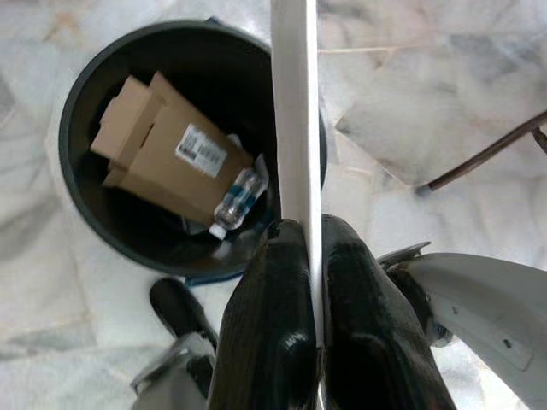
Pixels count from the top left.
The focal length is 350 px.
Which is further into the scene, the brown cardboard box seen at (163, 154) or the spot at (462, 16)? spot at (462, 16)
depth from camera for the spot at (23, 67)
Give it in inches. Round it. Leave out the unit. 24
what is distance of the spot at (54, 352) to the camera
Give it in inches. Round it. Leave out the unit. 23
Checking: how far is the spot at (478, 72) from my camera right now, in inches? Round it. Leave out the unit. 33
